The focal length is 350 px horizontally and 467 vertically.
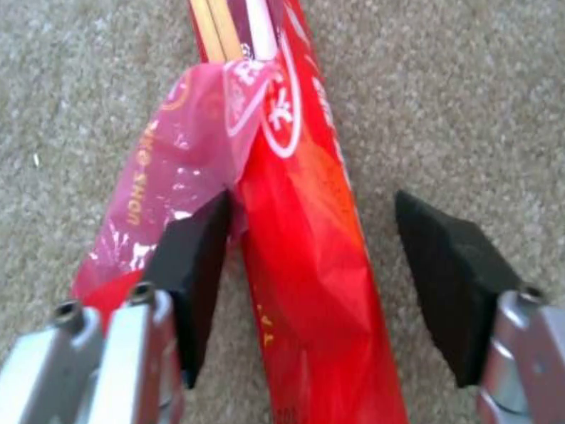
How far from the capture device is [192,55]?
13.4cm

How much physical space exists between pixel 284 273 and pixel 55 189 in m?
0.098

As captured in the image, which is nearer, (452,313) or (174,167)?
(452,313)

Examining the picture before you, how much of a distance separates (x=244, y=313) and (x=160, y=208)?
1.55 inches

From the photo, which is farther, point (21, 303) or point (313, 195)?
point (21, 303)

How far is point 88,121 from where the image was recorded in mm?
136

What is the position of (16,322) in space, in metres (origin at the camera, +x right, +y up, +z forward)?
(-0.102, -0.032, 0.129)

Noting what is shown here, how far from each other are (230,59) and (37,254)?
9.4 cm

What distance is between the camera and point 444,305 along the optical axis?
0.093 m

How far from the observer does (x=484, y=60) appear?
0.400 ft

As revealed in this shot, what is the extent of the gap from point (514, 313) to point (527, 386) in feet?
0.037

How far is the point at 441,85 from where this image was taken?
0.123 m

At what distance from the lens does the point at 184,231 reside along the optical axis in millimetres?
97

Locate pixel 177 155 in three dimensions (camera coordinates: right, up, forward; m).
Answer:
(-0.036, 0.014, 0.115)

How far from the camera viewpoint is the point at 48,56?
142 millimetres

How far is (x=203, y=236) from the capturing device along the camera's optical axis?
95mm

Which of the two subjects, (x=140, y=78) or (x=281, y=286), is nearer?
(x=281, y=286)
